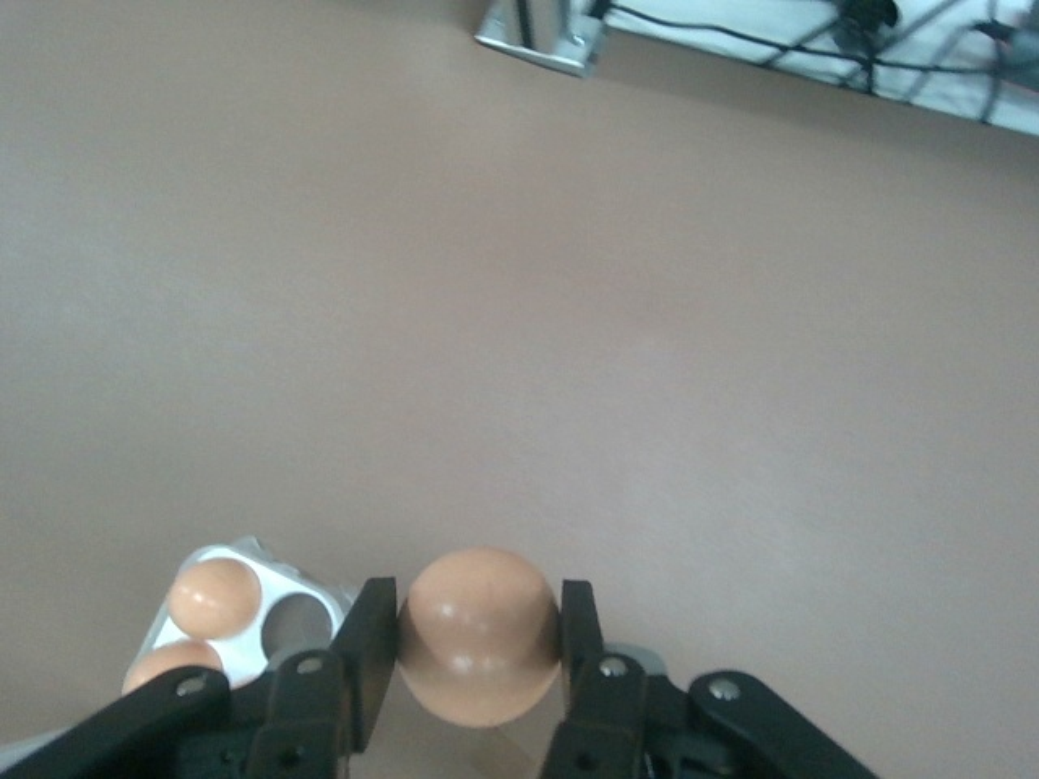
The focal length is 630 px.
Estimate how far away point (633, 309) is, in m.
0.39
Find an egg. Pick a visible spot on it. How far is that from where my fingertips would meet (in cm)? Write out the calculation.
Where the fingertips would meet: pixel (482, 620), depth ≈ 16.4 cm
Egg: pixel (479, 633), depth ≈ 14.7 cm
Ahead = object depth - fingertip depth = 14.7 - 16.4 = -1.7 cm
Right of the fingertips ≈ 0.1 cm
Down from the fingertips ≈ -0.3 cm
Distance = √(ahead² + right² + down²) = √((-1.7)² + 0.1² + (-0.3)²) = 1.7 cm
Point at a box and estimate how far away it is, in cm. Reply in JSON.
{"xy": [245, 654], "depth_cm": 32.8}
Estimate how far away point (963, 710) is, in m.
0.31
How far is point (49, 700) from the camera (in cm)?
36.6
